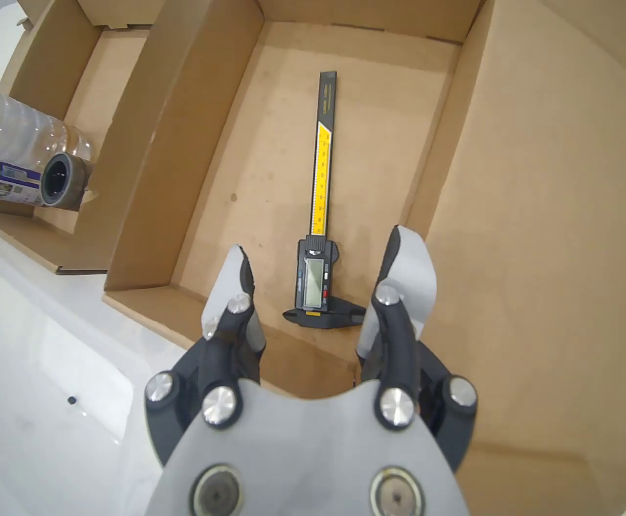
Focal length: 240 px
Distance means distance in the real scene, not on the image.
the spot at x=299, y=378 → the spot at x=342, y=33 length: 12.2 in
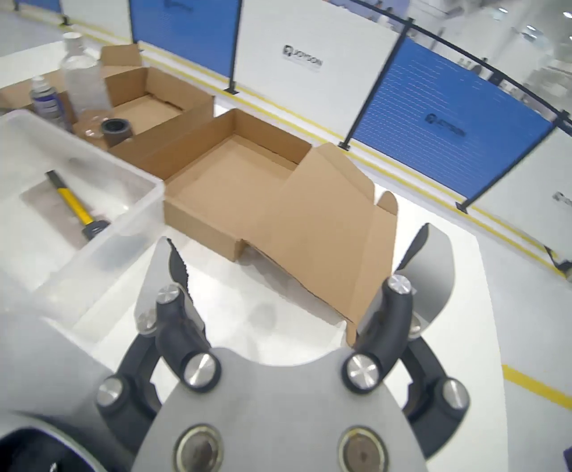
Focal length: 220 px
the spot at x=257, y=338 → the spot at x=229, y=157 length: 15.1 in
